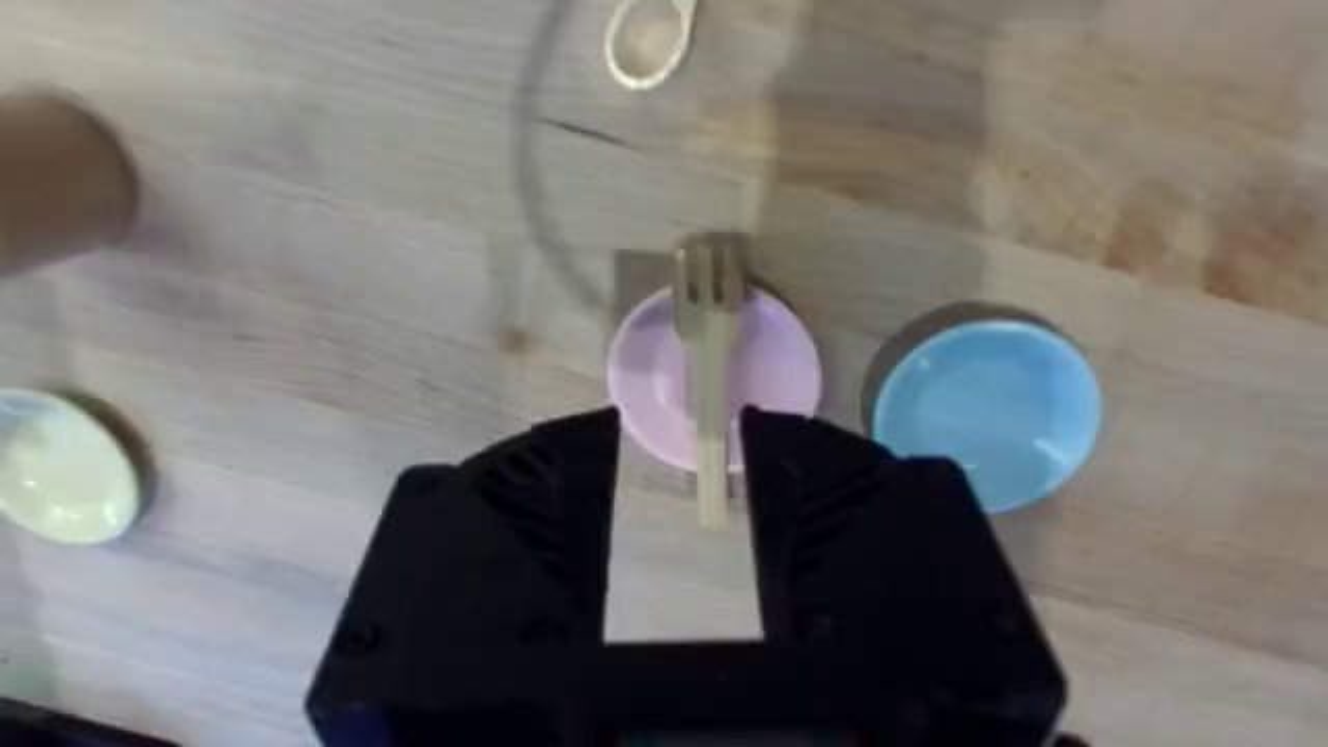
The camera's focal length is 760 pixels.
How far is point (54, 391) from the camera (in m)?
0.330
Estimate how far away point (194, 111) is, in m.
0.271
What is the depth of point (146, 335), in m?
0.314
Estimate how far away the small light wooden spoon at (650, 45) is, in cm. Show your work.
True span ≈ 2.8 cm
Edges: (604, 45), (689, 45)
Apparent span = 689 − 604 = 85 px
Distance = focal length × true span ÷ apparent span = 760 × 2.8 ÷ 85 = 25.0 cm
